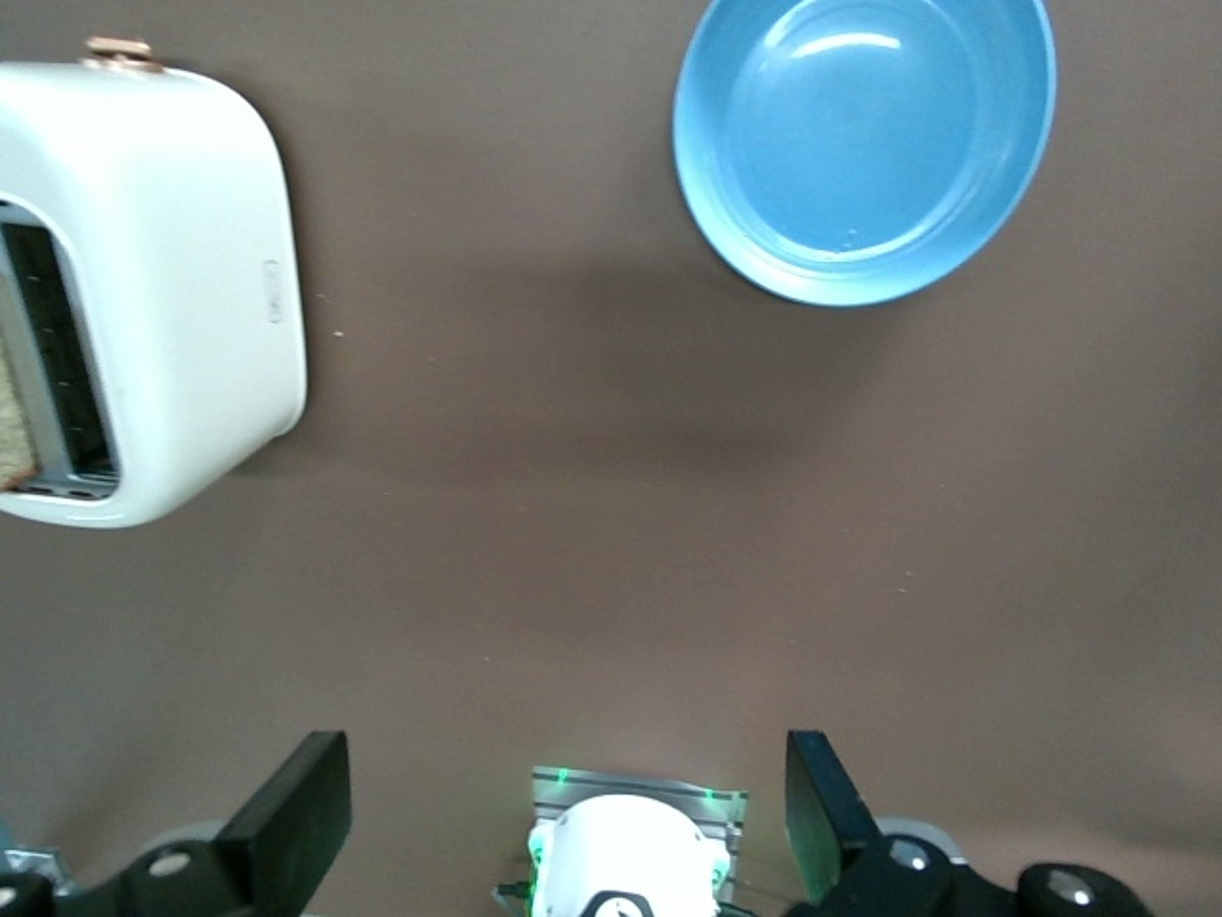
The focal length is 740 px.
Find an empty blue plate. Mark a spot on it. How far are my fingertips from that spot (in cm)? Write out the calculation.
Where the fingertips would meet: at (571, 746), depth ≈ 16.4 cm
Empty blue plate: at (860, 144), depth ≈ 41.8 cm
Forward = object depth − fingertip depth = 41.8 − 16.4 = 25.4 cm
Right of the fingertips ≈ 14.8 cm
Down from the fingertips ≈ -24.6 cm
Straight-line distance = √(forward² + right² + down²) = √(25.4² + 14.8² + (-24.6)²) = 38.3 cm
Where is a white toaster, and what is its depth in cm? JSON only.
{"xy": [153, 287], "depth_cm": 34.8}
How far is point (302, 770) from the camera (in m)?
0.131
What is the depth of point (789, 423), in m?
0.502
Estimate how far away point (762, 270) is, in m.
0.439
